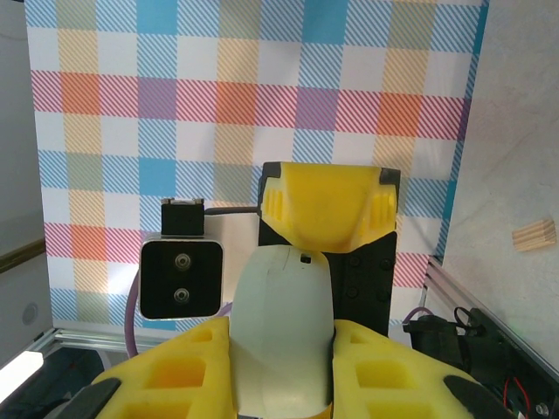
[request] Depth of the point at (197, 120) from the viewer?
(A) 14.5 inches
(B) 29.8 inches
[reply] B
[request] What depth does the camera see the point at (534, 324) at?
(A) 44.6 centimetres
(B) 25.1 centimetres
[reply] A
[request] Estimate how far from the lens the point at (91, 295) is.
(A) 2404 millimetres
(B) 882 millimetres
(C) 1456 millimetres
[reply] B
